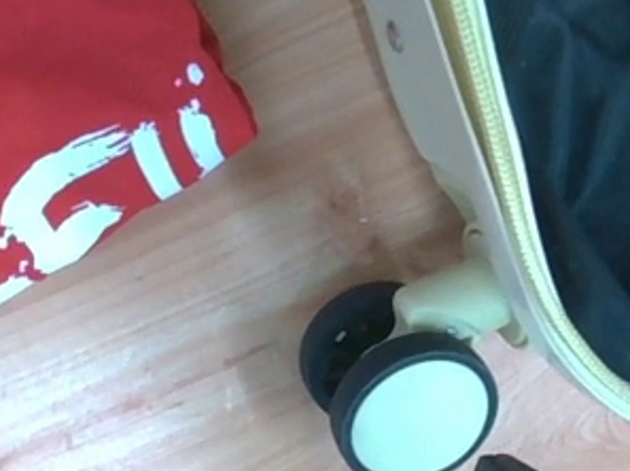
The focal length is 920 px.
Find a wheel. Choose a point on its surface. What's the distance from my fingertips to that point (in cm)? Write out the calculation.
Where the fingertips would meet: pixel (219, 453), depth ≈ 14.9 cm
Wheel: pixel (416, 402), depth ≈ 28.7 cm
Forward = object depth - fingertip depth = 28.7 - 14.9 = 13.8 cm
Right of the fingertips ≈ 6.1 cm
Down from the fingertips ≈ 0.1 cm
Distance = √(forward² + right² + down²) = √(13.8² + 6.1² + 0.1²) = 15.1 cm
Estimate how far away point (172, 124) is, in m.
0.279
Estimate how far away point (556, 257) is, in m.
0.260
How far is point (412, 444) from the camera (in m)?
0.295
